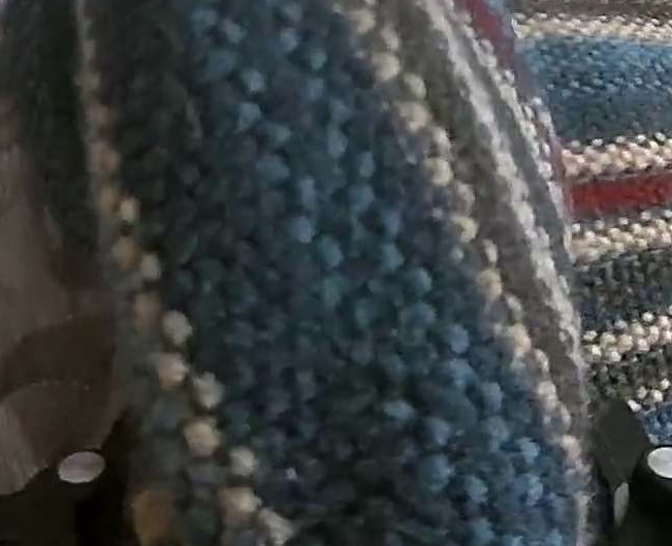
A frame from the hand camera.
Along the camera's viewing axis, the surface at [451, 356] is 71 mm out.
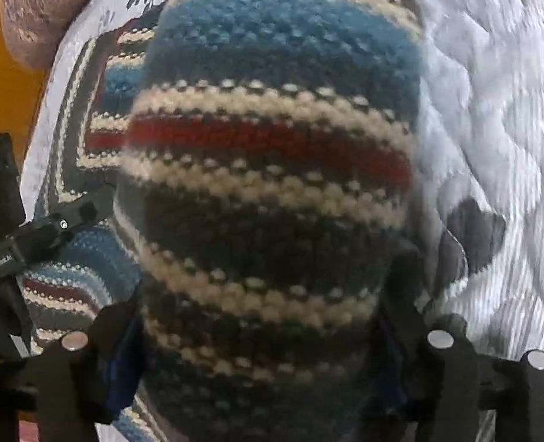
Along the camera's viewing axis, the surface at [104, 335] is 83 mm out.
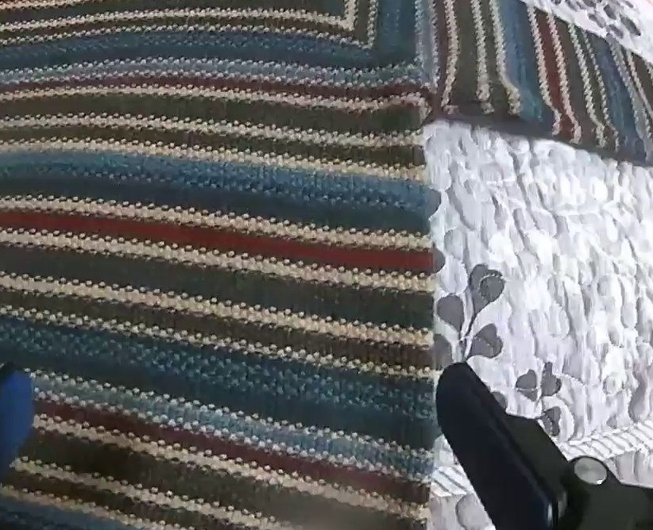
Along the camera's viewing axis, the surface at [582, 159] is 333 mm out.
